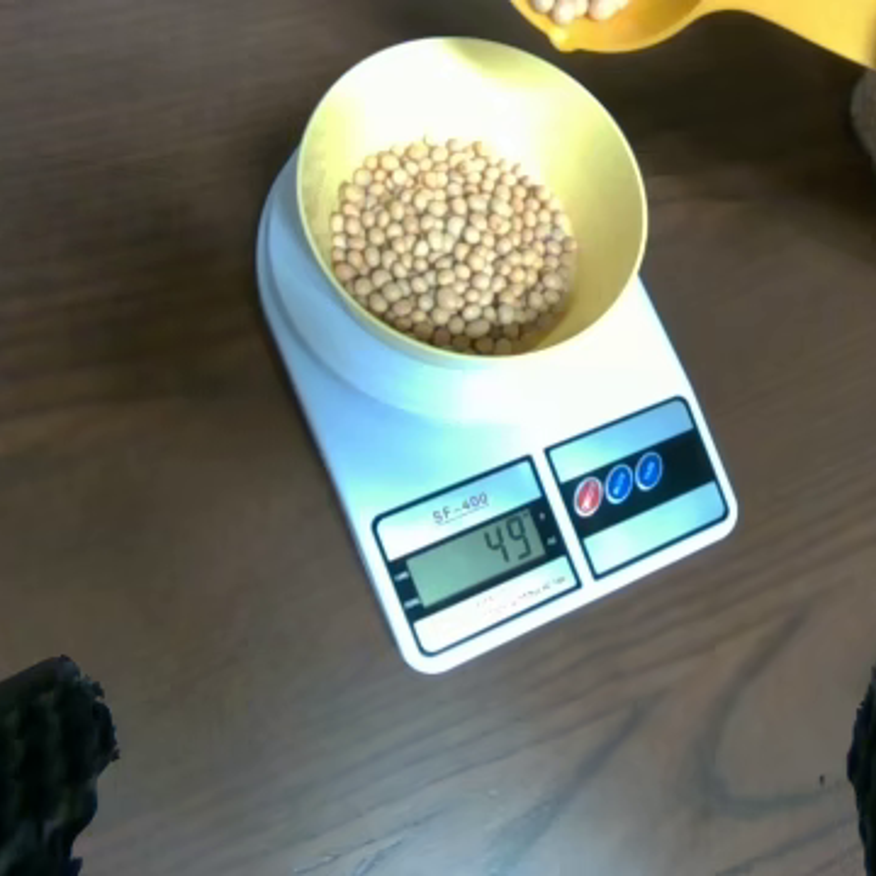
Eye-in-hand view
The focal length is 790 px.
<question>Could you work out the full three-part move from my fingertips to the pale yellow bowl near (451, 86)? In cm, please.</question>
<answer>left 1, up 6 and forward 24</answer>
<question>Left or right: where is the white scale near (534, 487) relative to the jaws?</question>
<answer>right</answer>
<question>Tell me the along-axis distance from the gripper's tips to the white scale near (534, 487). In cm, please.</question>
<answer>20</answer>
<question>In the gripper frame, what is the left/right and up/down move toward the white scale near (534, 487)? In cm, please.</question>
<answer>right 2 and down 8</answer>
